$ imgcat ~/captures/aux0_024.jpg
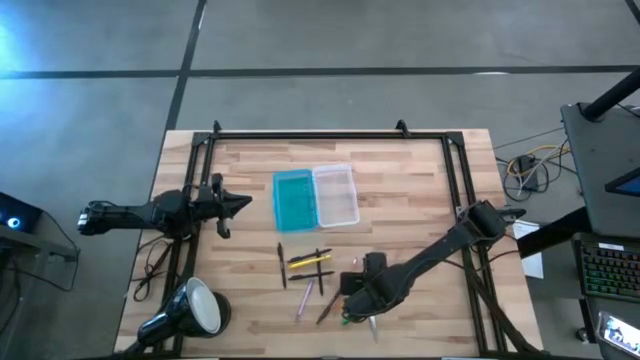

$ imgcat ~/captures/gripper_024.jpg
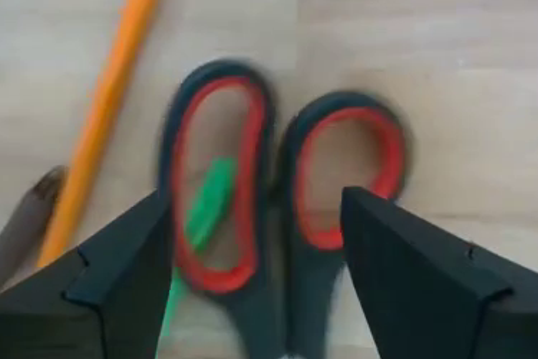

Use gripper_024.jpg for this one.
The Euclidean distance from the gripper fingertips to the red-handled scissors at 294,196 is four centimetres.
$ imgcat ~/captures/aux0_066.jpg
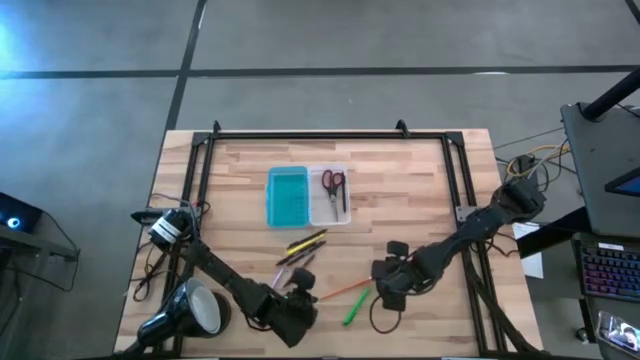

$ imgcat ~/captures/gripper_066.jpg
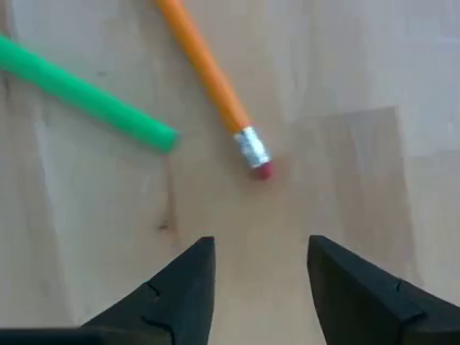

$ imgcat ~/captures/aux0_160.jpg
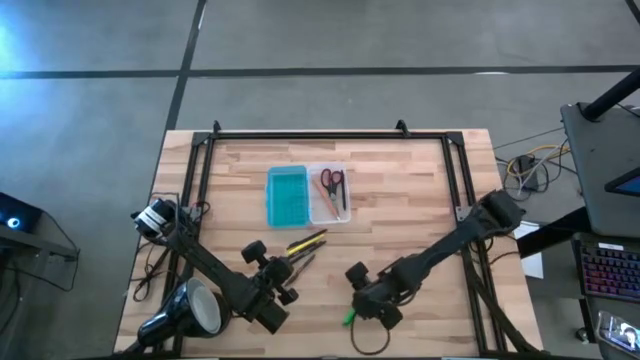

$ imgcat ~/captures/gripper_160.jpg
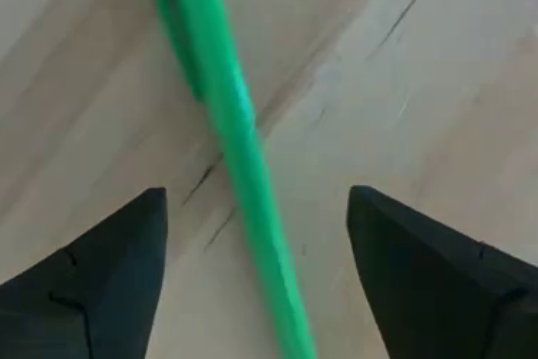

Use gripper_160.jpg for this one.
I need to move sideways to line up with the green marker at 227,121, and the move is one centimetre left.
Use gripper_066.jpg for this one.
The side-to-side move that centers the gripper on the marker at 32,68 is eight centimetres left.
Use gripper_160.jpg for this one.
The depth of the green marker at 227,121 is thirteen centimetres.
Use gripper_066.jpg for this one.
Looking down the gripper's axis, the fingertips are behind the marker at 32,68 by four centimetres.
